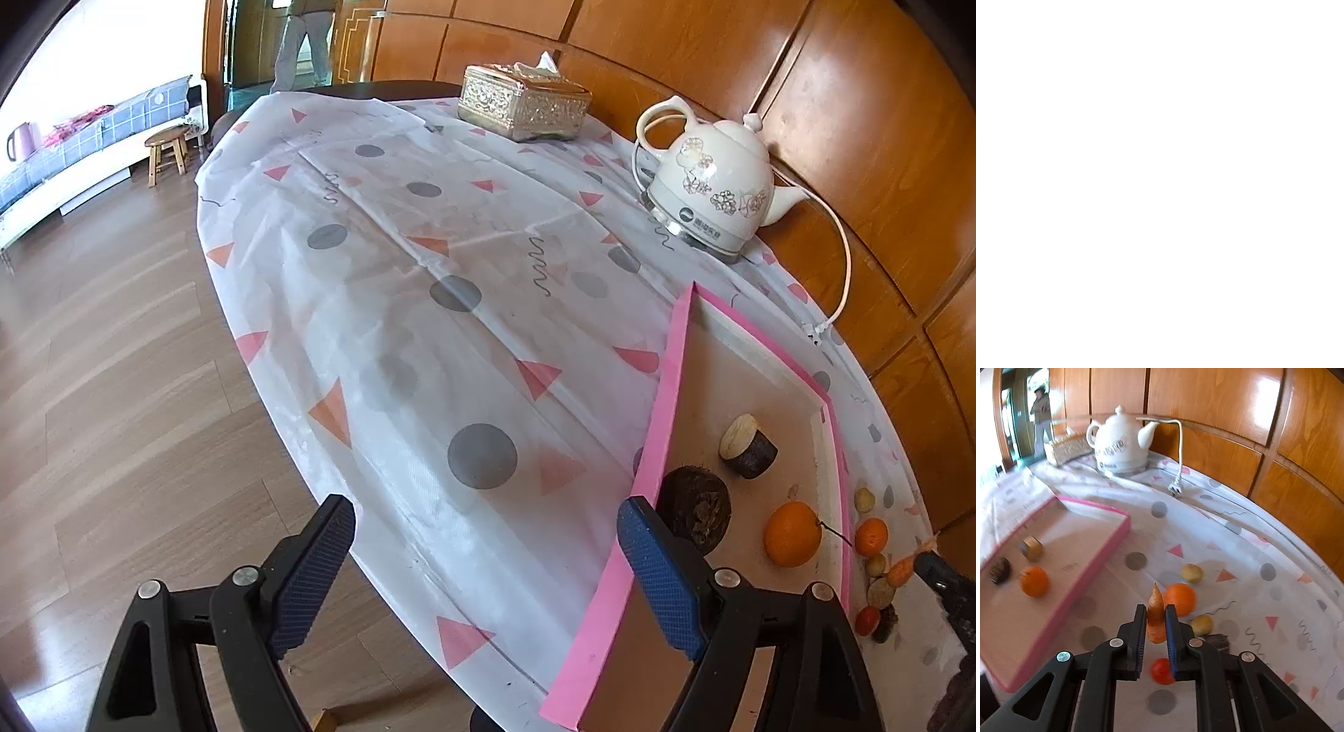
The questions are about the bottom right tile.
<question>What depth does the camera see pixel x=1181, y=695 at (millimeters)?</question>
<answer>133 millimeters.</answer>
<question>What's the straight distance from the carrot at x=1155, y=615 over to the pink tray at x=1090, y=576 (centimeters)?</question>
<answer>12.5 centimeters.</answer>
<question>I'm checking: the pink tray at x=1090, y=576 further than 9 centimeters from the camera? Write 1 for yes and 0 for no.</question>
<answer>1</answer>
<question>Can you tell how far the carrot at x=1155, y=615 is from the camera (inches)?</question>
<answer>4.4 inches.</answer>
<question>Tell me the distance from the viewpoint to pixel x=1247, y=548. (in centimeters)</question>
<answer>26.6 centimeters.</answer>
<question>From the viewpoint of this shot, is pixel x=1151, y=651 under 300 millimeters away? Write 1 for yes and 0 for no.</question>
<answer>1</answer>
